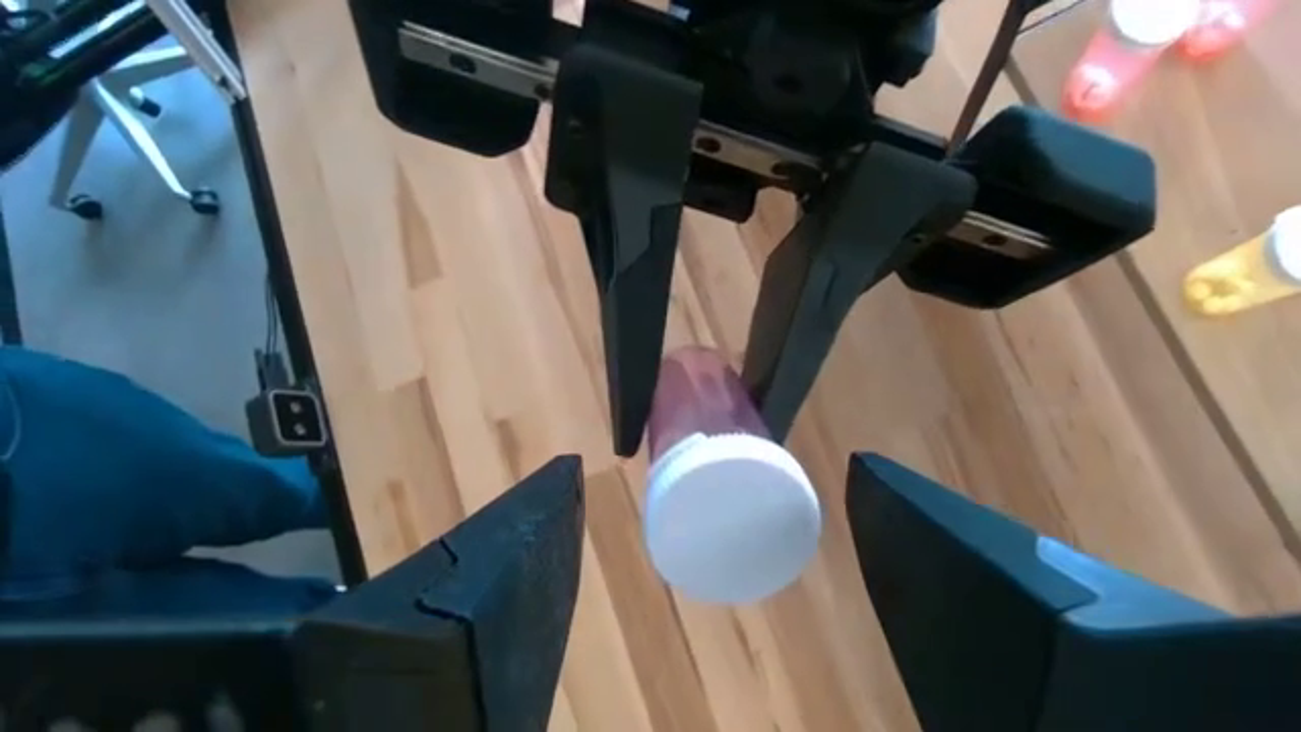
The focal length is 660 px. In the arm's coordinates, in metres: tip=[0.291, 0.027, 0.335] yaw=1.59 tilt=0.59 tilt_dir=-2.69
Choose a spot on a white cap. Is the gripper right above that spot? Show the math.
White cap: pixel (734, 521)
Where the gripper would land: (727, 478)
Error right in the picture: about 0.001 m
Error up in the picture: about -0.007 m
Picture right, in the arm's axes = (cos(yaw), sin(yaw)) = (cos(1.59), sin(1.59)) = (-0.019, 1.000)
Picture up, in the arm's axes = (-sin(yaw), cos(yaw)) = (-1.000, -0.019)
Move = error right * picture right + error up * picture up = 0.001 * (-0.019, 1.000) + (-0.007) * (-1.000, -0.019) = (0.007, 0.001) m
Goal = tip + move = (0.291, 0.027) + (0.007, 0.001) = (0.298, 0.028) m
Distance to move = sqrt(0.007^2 + 0.001^2) = 0.007 m
Lined up (within 0.02 m)? 0.007 < 0.02, so yes
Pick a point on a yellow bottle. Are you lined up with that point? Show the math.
Yellow bottle: pixel (1230, 275)
Where the gripper would land: (727, 478)
Error right in the picture: about 0.167 m
Error up in the picture: about 0.078 m
Picture right, in the arm's axes = (cos(yaw), sin(yaw)) = (cos(1.59), sin(1.59)) = (-0.019, 1.000)
Picture up, in the arm's axes = (-sin(yaw), cos(yaw)) = (-1.000, -0.019)
Move = error right * picture right + error up * picture up = 0.167 * (-0.019, 1.000) + 0.078 * (-1.000, -0.019) = (-0.081, 0.166) m
Goal = tip + move = (0.291, 0.027) + (-0.081, 0.166) = (0.210, 0.193) m
Distance to move = sqrt((-0.081)^2 + 0.166^2) = 0.185 m
Lined up (within 0.02 m)? 0.185 >= 0.02, so no
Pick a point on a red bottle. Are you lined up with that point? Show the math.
Red bottle: pixel (1108, 74)
Where the gripper would land: (727, 478)
Error right in the picture: about 0.128 m
Error up in the picture: about 0.162 m
Picture right, in the arm's axes = (cos(yaw), sin(yaw)) = (cos(1.59), sin(1.59)) = (-0.019, 1.000)
Picture up, in the arm's axes = (-sin(yaw), cos(yaw)) = (-1.000, -0.019)
Move = error right * picture right + error up * picture up = 0.128 * (-0.019, 1.000) + 0.162 * (-1.000, -0.019) = (-0.164, 0.125) m
Goal = tip + move = (0.291, 0.027) + (-0.164, 0.125) = (0.127, 0.152) m
Distance to move = sqrt((-0.164)^2 + 0.125^2) = 0.206 m
Lined up (within 0.02 m)? 0.206 >= 0.02, so no
